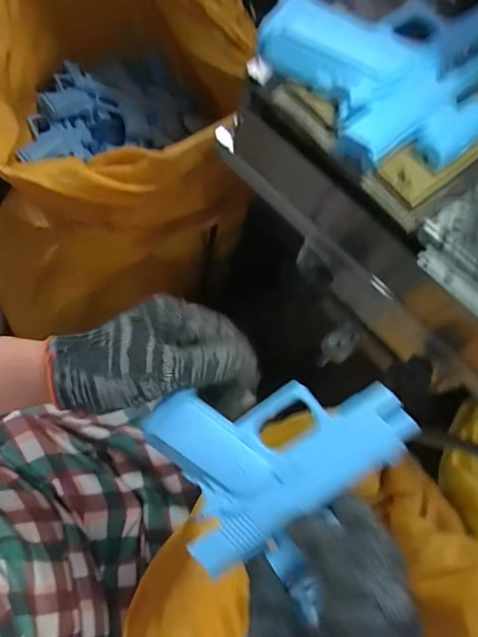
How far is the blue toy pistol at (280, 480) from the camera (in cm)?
25.8
